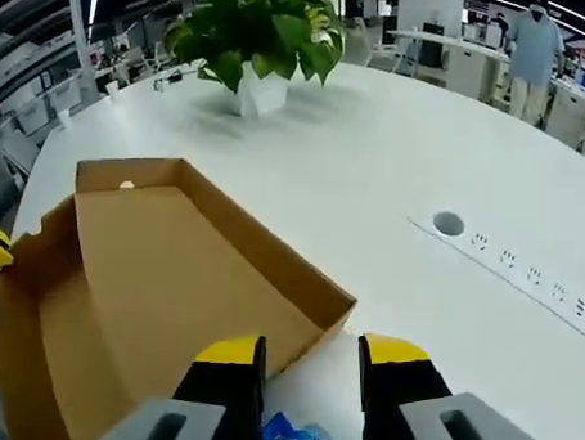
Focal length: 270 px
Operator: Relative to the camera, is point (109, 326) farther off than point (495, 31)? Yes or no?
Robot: No
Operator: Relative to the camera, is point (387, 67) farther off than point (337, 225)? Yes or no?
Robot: Yes
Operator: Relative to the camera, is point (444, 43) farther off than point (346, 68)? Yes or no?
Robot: Yes
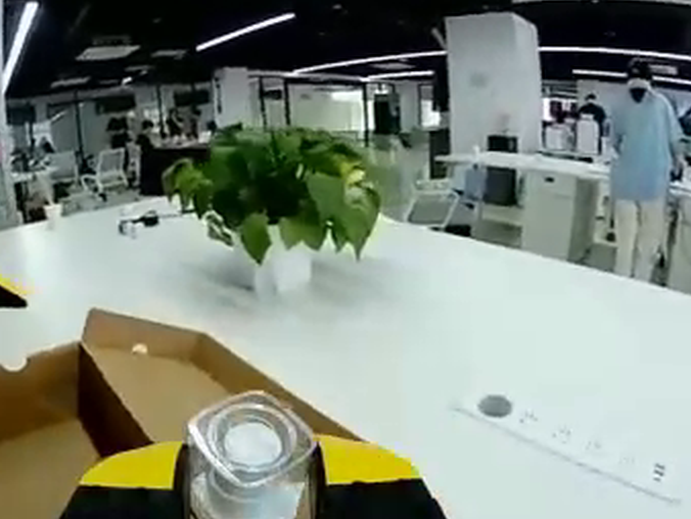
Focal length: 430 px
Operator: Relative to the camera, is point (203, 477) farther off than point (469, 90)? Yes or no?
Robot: No
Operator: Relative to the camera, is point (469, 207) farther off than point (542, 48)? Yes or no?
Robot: No
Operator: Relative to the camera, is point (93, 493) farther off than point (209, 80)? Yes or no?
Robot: No
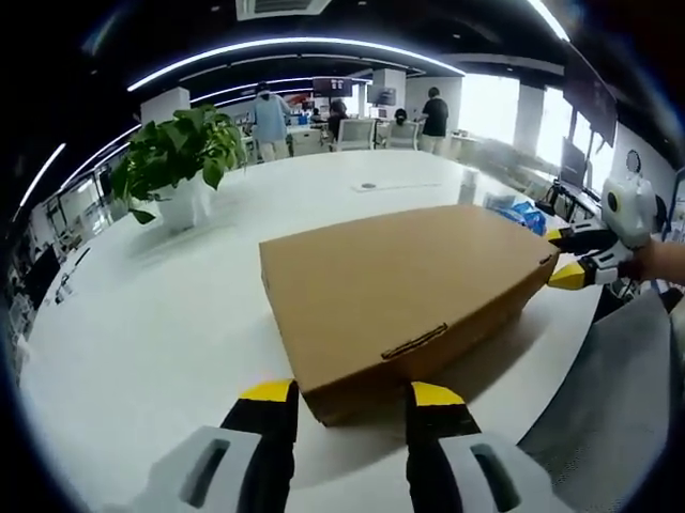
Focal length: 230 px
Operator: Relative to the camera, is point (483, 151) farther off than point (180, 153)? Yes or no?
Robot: Yes
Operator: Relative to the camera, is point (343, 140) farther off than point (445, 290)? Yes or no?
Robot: Yes
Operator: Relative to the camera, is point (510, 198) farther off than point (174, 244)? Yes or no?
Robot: Yes
